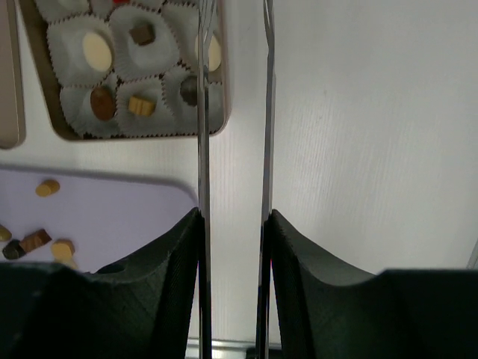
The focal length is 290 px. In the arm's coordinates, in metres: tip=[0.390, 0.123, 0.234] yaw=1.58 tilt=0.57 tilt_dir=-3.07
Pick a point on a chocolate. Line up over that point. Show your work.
Chocolate: pixel (101, 101)
Going straight down, the gripper lands at: (244, 140)
Gap right in the picture ≈ -0.159 m
Gap up in the picture ≈ 0.045 m
Picture right, in the arm's axes = (cos(yaw), sin(yaw)) = (cos(1.58), sin(1.58)) = (-0.009, 1.000)
Picture up, in the arm's axes = (-sin(yaw), cos(yaw)) = (-1.000, -0.009)
Move = gap right · picture right + gap up · picture up = -0.159 · (-0.009, 1.000) + 0.045 · (-1.000, -0.009) = (-0.044, -0.159) m
Target = tip + move = (0.390, 0.123) + (-0.044, -0.159) = (0.346, -0.036) m
Length of the move = √((-0.044)² + (-0.159)²) = 0.165 m
Lined up to begin with (within 0.02 m)? 0.165 ≥ 0.02, so no
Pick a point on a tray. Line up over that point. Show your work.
Tray: pixel (110, 217)
Going straight down, the gripper lands at: (244, 140)
Gap right in the picture ≈ -0.180 m
Gap up in the picture ≈ -0.107 m
Picture right, in the arm's axes = (cos(yaw), sin(yaw)) = (cos(1.58), sin(1.58)) = (-0.009, 1.000)
Picture up, in the arm's axes = (-sin(yaw), cos(yaw)) = (-1.000, -0.009)
Move = gap right · picture right + gap up · picture up = -0.180 · (-0.009, 1.000) + (-0.107) · (-1.000, -0.009) = (0.109, -0.179) m
Target = tip + move = (0.390, 0.123) + (0.109, -0.179) = (0.499, -0.056) m
Length of the move = √(0.109² + (-0.179)²) = 0.210 m
Lined up to begin with (within 0.02 m)? 0.210 ≥ 0.02, so no
